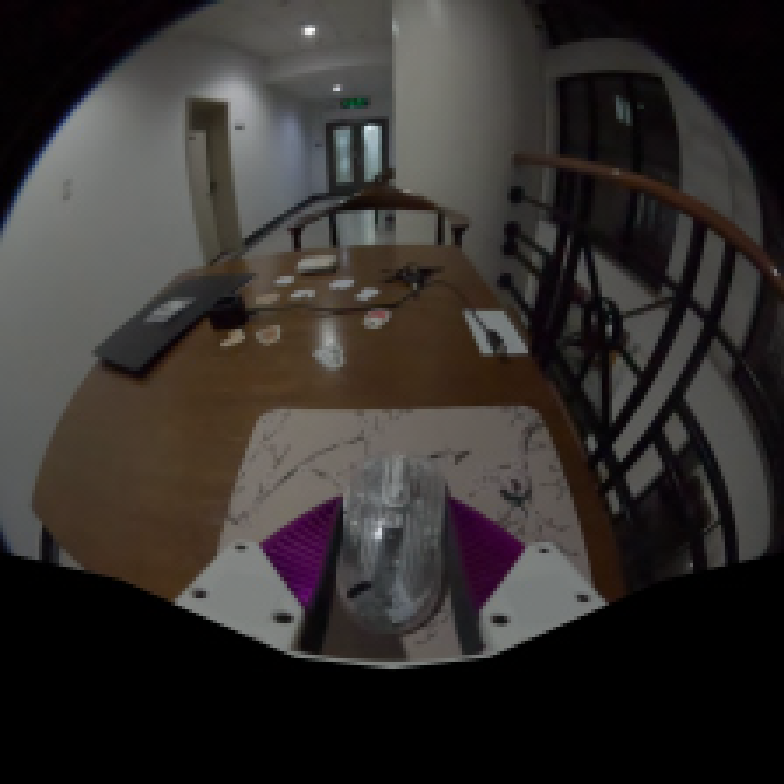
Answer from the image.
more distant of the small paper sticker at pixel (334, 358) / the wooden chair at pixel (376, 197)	the wooden chair
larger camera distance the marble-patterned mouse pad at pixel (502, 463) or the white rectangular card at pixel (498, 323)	the white rectangular card
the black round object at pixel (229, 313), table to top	3.2 cm
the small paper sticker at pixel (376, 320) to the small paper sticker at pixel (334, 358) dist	9.2 cm
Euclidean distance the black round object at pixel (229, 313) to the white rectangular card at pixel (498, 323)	37.5 cm
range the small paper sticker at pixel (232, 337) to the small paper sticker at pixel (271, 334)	5.9 cm
